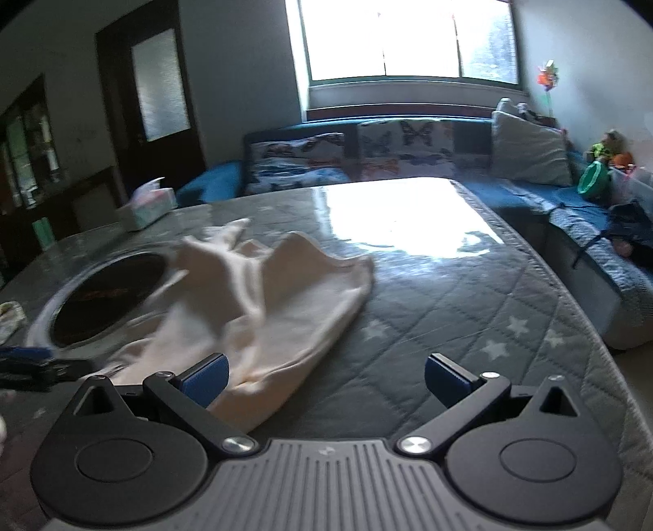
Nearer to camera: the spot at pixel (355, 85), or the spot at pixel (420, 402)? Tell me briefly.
the spot at pixel (420, 402)
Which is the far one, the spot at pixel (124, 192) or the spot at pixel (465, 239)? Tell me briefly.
The spot at pixel (124, 192) lies farther out.
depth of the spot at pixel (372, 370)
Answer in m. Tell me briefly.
Its depth is about 0.22 meters.
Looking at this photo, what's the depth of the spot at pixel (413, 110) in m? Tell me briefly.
It's about 2.05 meters away.
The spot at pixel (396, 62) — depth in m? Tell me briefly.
Estimated at 2.12 meters.
